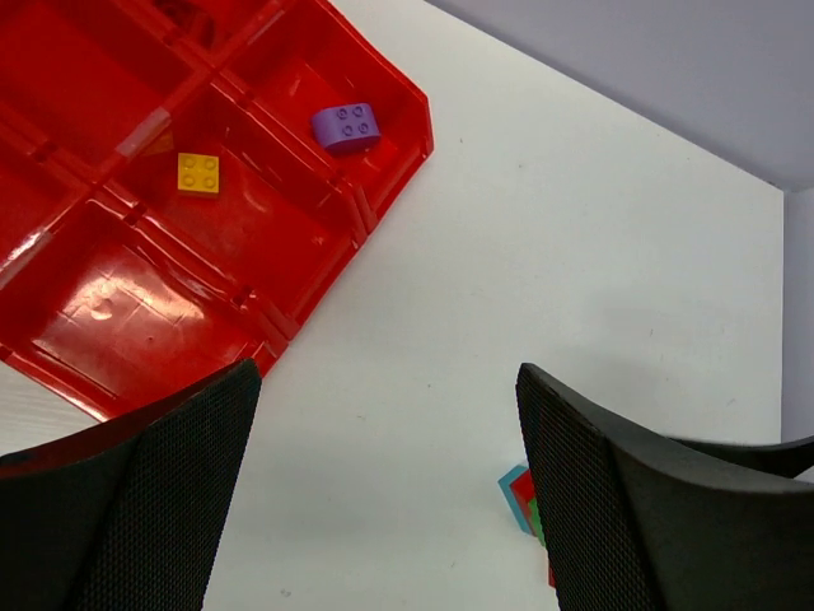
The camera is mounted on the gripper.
fingers to the purple lego at column 346, row 130 how far
[cm] Round it.
Answer: About 35 cm
Relative to where the hand is now, is the red tray at column 140, row 285 left or right?
Answer: Left
Distance, please: fingertips to the yellow brick at column 199, row 172. [cm] Round it.
Answer: About 33 cm
Along the direction of approach, how far does the red tray at column 140, row 285 lie ahead of the tips in cm? Round it.
Answer: About 18 cm
